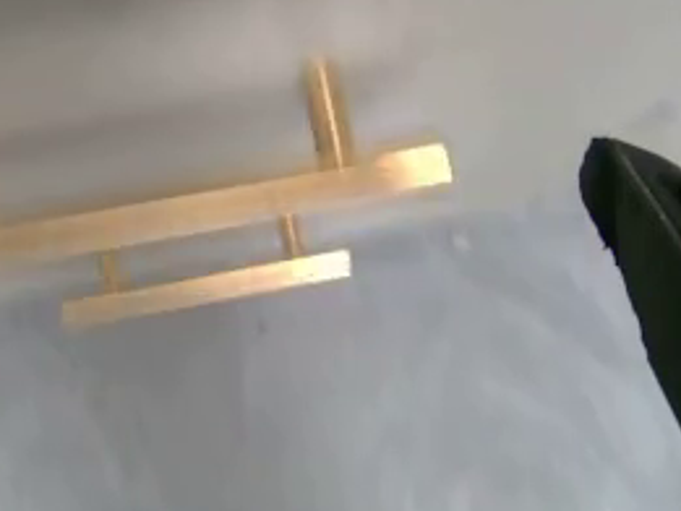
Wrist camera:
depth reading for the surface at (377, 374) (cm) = 67
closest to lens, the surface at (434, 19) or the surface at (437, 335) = surface at (434, 19)
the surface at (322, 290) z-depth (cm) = 67
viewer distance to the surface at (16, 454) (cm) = 65
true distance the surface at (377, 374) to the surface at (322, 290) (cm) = 7
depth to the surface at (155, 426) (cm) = 66
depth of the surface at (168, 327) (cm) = 67
